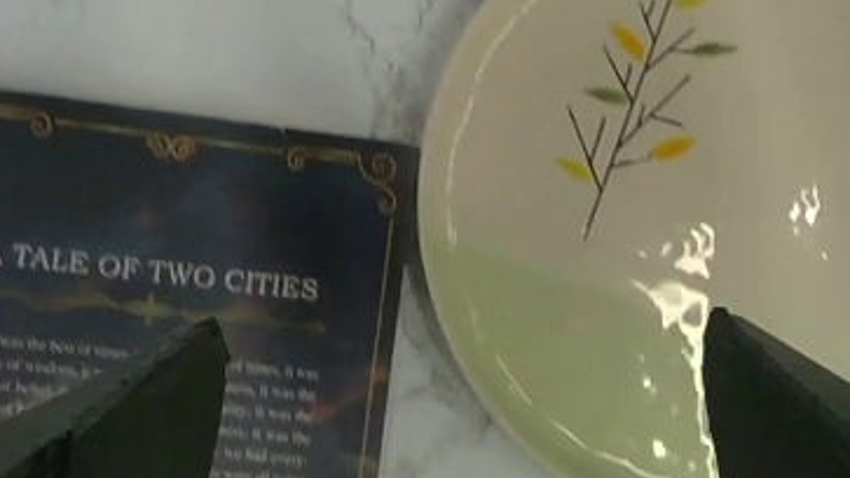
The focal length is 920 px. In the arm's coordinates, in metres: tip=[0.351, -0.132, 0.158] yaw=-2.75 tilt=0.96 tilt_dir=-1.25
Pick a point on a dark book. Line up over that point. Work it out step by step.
Dark book: at (64, 233)
Spot straight below the gripper: (423, 319)
Error right in the image ≈ -0.103 m
Error up in the image ≈ 0.025 m
Image right, in the arm's axes = (cos(yaw), sin(yaw)) = (cos(-2.75), sin(-2.75)) = (-0.924, -0.382)
Image up, in the arm's axes = (-sin(yaw), cos(yaw)) = (0.382, -0.924)
Move = error right · image right + error up · image up = -0.103 · (-0.924, -0.382) + 0.025 · (0.382, -0.924) = (0.105, 0.016) m
New position = tip + move = (0.351, -0.132) + (0.105, 0.016) = (0.456, -0.116) m
Distance to move = √(0.105² + 0.016²) = 0.106 m
Lined up before the move (within 0.02 m)? 0.106 ≥ 0.02, so no
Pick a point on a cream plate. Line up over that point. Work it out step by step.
Cream plate: at (734, 94)
Spot straight below the gripper: (423, 319)
Error right in the image ≈ 0.101 m
Error up in the image ≈ 0.072 m
Image right, in the arm's axes = (cos(yaw), sin(yaw)) = (cos(-2.75), sin(-2.75)) = (-0.924, -0.382)
Image up, in the arm's axes = (-sin(yaw), cos(yaw)) = (0.382, -0.924)
Move = error right · image right + error up · image up = 0.101 · (-0.924, -0.382) + 0.072 · (0.382, -0.924) = (-0.066, -0.105) m
New position = tip + move = (0.351, -0.132) + (-0.066, -0.105) = (0.285, -0.237) m
Distance to move = √((-0.066)² + (-0.105)²) = 0.124 m
Lined up before the move (within 0.02 m)? 0.124 ≥ 0.02, so no
